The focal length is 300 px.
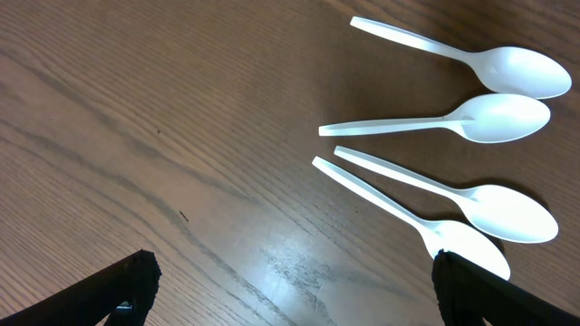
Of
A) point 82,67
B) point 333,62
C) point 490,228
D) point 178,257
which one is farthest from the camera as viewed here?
point 82,67

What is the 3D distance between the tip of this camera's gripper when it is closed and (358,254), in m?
0.168

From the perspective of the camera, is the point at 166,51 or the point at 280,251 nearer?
the point at 280,251

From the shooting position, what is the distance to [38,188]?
31.7cm

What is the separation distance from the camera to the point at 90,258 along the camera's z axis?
0.301m

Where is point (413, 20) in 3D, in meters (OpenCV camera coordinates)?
(0.102, -0.120, 0.244)

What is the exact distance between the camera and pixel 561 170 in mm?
219

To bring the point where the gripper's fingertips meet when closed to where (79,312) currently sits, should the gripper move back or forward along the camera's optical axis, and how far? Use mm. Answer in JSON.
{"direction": "back", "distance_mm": 33}

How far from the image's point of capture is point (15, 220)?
12.65 inches

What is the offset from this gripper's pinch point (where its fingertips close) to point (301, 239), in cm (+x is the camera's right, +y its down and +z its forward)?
(0.9, 3.3, 16.2)

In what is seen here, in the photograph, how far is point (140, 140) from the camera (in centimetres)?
29.3

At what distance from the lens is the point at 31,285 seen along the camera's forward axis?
1.032 feet

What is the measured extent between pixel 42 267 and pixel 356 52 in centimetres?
39.0

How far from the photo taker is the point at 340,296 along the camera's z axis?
0.817 ft

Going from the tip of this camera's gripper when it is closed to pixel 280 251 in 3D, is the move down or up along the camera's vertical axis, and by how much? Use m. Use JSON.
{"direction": "down", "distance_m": 0.044}

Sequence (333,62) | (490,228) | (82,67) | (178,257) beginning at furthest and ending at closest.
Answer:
(82,67) > (178,257) > (333,62) > (490,228)

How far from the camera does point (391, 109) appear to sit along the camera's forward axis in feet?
0.805

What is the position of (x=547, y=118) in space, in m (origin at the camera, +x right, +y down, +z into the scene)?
(0.184, -0.033, 0.210)

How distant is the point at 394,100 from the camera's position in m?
0.245

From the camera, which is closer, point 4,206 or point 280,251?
point 280,251

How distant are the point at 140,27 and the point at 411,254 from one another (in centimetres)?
33.5

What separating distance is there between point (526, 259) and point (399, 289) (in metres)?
0.098

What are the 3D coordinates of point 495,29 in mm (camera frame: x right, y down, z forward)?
(161, -107, 231)

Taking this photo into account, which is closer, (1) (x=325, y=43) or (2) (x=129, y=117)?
(1) (x=325, y=43)

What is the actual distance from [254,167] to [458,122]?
17.3cm

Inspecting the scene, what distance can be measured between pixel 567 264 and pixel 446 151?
118 millimetres
